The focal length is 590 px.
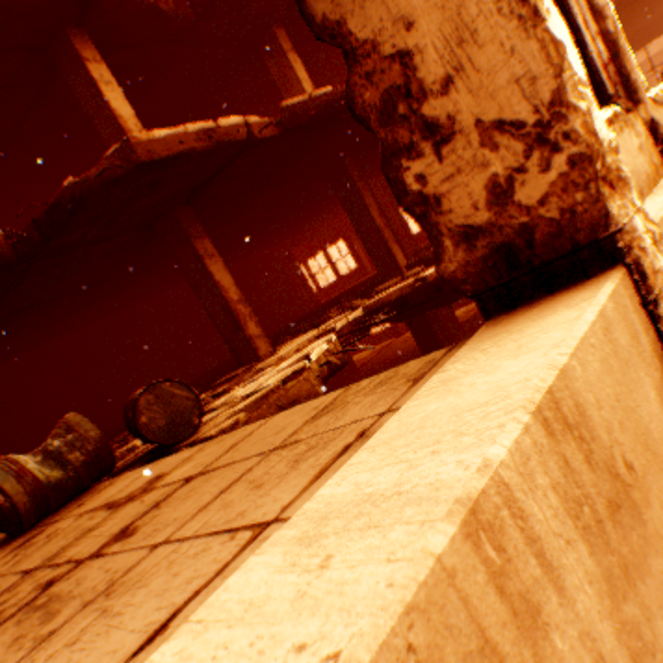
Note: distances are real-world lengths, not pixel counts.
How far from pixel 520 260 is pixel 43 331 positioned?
538 inches

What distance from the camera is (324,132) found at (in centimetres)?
1042

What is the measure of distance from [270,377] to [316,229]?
19.1 m

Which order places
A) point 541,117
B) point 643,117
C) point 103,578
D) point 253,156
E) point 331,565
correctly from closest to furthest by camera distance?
point 331,565, point 541,117, point 103,578, point 643,117, point 253,156

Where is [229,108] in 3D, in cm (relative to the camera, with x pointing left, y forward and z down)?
(261, 1648, -570)

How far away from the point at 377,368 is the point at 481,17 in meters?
20.1

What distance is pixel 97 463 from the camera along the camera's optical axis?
4.36m

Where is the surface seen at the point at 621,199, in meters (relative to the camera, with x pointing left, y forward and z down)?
(-0.84, 1.73, -0.37)

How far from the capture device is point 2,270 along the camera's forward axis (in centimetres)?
830

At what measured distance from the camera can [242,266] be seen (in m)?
21.2

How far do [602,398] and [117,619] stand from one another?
47.2 inches

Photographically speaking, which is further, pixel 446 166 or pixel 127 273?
pixel 127 273

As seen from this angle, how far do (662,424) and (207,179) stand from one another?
8798 millimetres

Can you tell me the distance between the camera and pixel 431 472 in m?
0.96

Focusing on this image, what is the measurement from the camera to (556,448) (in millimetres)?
1043

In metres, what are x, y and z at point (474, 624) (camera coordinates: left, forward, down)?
(-0.19, 0.73, 0.39)

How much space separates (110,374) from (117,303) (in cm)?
223

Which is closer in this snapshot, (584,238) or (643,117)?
(584,238)

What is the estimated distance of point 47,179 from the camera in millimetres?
14453

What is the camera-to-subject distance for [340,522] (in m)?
0.97

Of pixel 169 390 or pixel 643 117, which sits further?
pixel 169 390

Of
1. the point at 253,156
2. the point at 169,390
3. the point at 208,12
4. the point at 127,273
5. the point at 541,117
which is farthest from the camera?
the point at 127,273

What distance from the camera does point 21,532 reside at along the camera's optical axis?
3.94 meters
